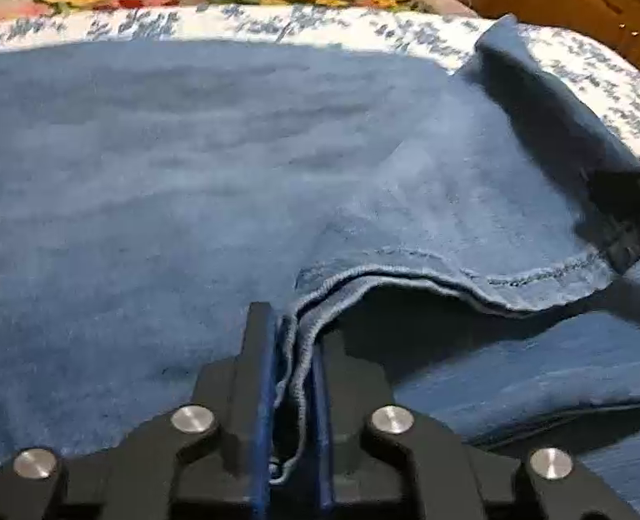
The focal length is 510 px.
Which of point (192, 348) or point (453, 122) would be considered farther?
point (453, 122)

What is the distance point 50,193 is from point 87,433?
9.0 centimetres

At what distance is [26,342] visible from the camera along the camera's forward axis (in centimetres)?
13.6

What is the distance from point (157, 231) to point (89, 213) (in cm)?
2.6

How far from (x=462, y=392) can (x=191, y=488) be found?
0.10m

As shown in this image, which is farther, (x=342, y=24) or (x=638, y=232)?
(x=342, y=24)

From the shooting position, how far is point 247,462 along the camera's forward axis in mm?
76

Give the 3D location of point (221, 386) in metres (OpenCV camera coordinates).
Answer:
(-0.018, 0.024, 0.095)

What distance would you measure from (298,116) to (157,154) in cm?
6.2

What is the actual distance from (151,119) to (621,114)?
377 mm

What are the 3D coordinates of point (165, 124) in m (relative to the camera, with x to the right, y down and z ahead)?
(-0.061, -0.052, 0.190)

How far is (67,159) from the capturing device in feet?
0.56

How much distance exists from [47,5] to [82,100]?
1048 millimetres

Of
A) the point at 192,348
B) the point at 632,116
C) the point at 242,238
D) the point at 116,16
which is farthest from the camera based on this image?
the point at 632,116

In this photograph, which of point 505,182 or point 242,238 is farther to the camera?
point 505,182

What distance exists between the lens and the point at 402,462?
0.251 feet

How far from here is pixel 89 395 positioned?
12.9cm

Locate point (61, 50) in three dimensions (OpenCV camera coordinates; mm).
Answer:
(-108, -84, 180)

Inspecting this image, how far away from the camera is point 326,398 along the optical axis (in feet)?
0.30

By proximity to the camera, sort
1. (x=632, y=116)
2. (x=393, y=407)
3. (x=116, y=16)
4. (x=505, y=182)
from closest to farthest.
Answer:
(x=393, y=407) → (x=505, y=182) → (x=116, y=16) → (x=632, y=116)

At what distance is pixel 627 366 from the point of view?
0.16 m

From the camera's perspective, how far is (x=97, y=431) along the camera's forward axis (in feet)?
0.40

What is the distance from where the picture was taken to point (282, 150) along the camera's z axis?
201 millimetres
